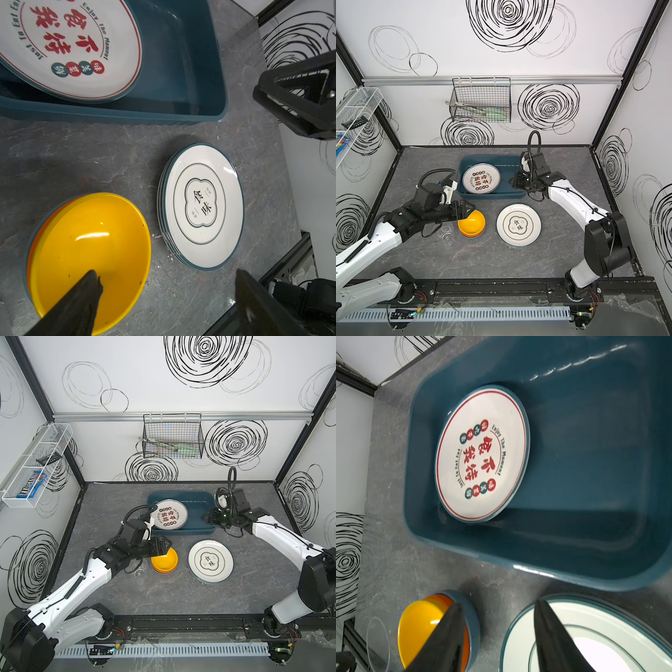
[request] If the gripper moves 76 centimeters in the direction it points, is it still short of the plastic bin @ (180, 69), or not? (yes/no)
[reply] No.
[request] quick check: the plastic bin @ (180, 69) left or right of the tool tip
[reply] right
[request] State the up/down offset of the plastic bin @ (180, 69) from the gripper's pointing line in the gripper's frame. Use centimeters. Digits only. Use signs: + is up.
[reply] 8.9
